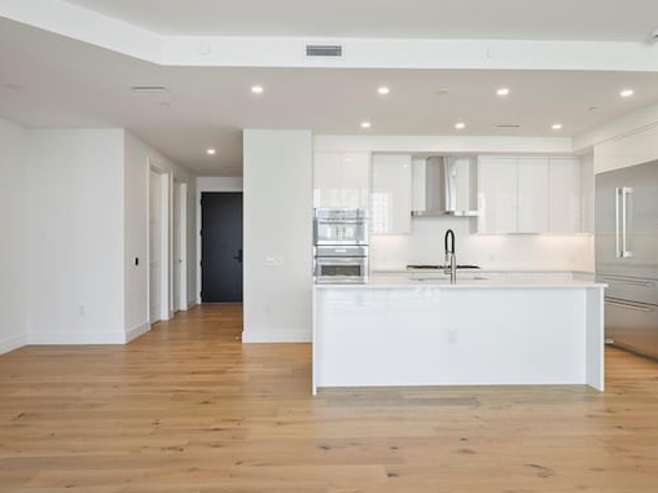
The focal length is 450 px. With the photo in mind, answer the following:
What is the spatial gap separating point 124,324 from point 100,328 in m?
0.28

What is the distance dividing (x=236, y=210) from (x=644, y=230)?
21.3ft

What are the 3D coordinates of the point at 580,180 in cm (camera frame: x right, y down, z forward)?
(337, -89, 616)

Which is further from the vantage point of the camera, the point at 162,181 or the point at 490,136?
the point at 162,181

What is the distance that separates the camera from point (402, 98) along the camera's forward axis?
13.7ft

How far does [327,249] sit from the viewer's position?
18.4 ft

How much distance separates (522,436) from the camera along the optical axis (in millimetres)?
2748

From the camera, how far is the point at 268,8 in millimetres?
2862

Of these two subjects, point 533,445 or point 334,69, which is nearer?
point 533,445

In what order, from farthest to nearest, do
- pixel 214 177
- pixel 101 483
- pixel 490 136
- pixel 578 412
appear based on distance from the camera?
pixel 214 177 > pixel 490 136 > pixel 578 412 > pixel 101 483

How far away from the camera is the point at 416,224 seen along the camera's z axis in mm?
6565

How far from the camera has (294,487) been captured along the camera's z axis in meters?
2.18

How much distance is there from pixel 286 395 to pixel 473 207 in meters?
4.03

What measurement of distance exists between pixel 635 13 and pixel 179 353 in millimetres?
4831

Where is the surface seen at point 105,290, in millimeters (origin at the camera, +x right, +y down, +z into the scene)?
(-2608, 512, 5215)

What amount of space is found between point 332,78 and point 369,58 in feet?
1.22

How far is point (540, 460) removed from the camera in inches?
97.1

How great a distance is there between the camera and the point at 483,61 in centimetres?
339

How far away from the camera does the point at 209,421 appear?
2.96 meters

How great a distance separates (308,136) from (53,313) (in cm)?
365

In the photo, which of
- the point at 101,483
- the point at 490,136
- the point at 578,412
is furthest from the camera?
the point at 490,136

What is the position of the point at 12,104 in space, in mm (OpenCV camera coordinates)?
(-3033, -1365, 4208)
